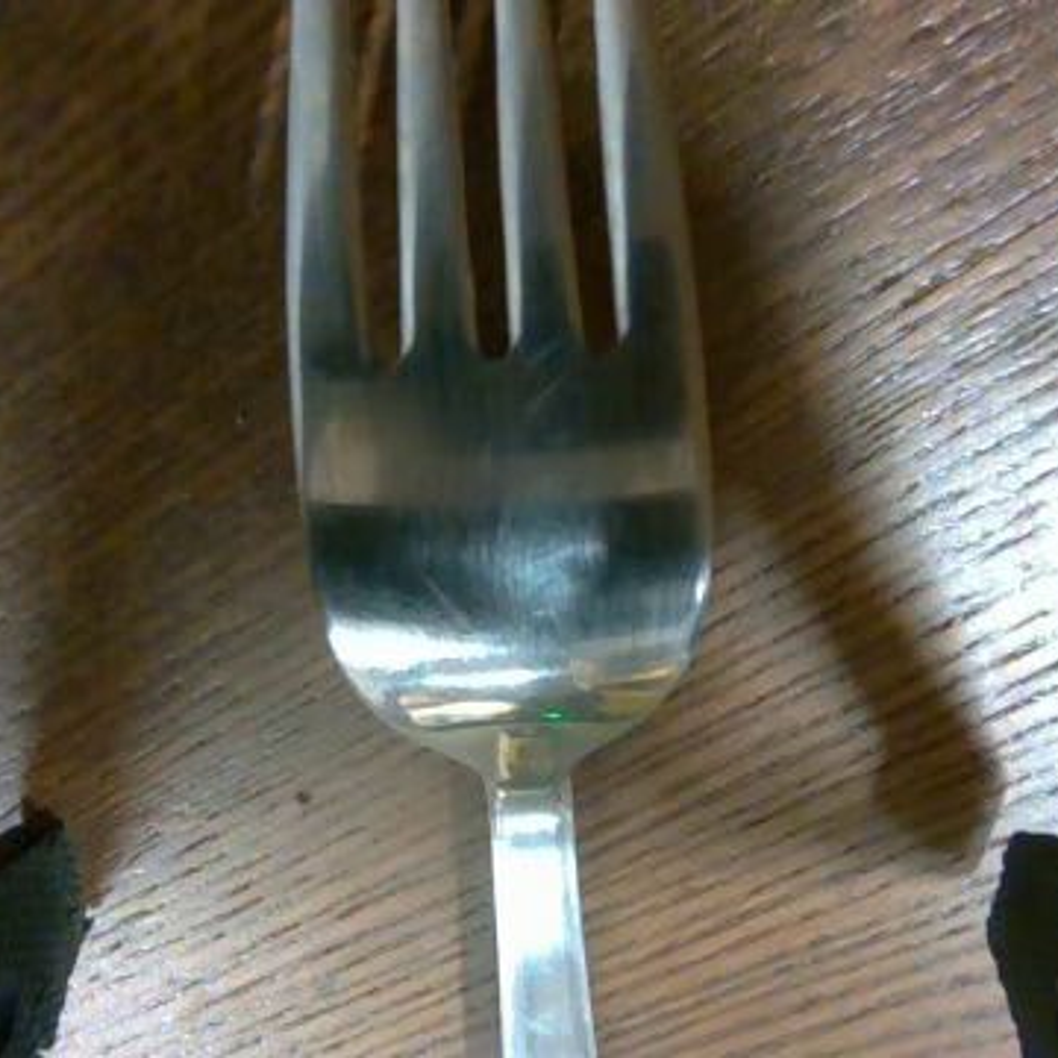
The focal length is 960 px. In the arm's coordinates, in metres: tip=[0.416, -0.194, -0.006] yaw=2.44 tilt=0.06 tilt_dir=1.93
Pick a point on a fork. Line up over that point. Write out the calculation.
Fork: pixel (501, 471)
Going straight down, the gripper lands at: (527, 875)
Error right in the image ≈ -0.002 m
Error up in the image ≈ 0.048 m
Image right, in the arm's axes = (cos(yaw), sin(yaw)) = (cos(2.44), sin(2.44)) = (-0.764, 0.645)
Image up, in the arm's axes = (-sin(yaw), cos(yaw)) = (-0.645, -0.764)
Move = error right · image right + error up · image up = -0.002 · (-0.764, 0.645) + 0.048 · (-0.645, -0.764) = (-0.029, -0.038) m
Target = tip + move = (0.416, -0.194) + (-0.029, -0.038) = (0.387, -0.232) m
Distance to move = √((-0.029)² + (-0.038)²) = 0.048 m
Already lined up (within 0.02 m)? 0.048 ≥ 0.02, so no
